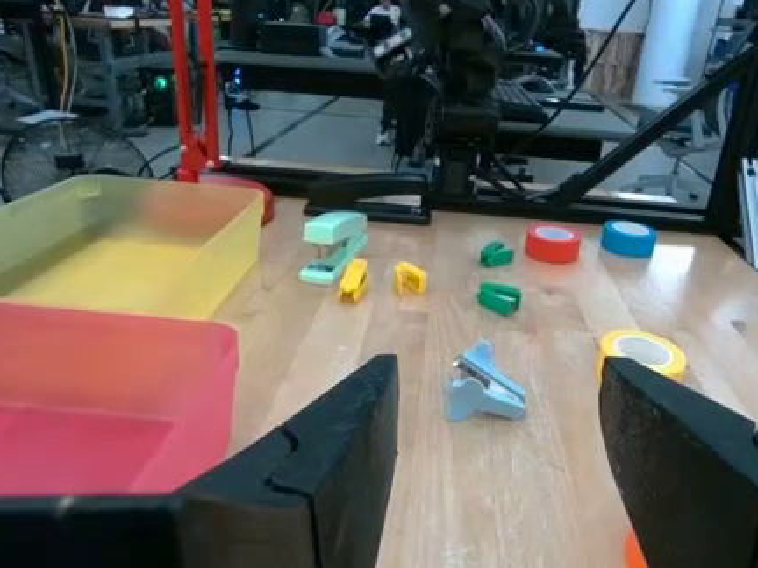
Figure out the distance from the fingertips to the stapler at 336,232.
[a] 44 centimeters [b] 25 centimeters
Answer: a
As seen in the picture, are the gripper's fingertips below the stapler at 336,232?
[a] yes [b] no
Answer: a
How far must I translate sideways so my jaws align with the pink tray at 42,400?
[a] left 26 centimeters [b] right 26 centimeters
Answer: a
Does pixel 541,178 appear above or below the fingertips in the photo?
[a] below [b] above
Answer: b
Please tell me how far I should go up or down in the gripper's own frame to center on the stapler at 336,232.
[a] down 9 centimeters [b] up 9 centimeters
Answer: a
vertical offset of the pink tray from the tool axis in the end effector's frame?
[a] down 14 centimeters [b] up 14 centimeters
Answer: a
